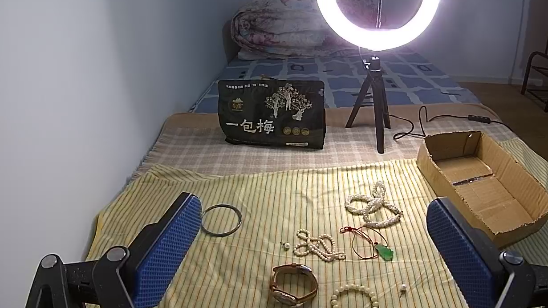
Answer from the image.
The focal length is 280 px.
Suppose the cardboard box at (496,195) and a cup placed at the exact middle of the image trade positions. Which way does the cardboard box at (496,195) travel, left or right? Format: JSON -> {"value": "left"}
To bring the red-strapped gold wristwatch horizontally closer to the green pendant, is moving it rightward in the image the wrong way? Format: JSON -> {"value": "no"}
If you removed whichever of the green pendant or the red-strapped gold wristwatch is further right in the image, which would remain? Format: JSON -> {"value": "the red-strapped gold wristwatch"}
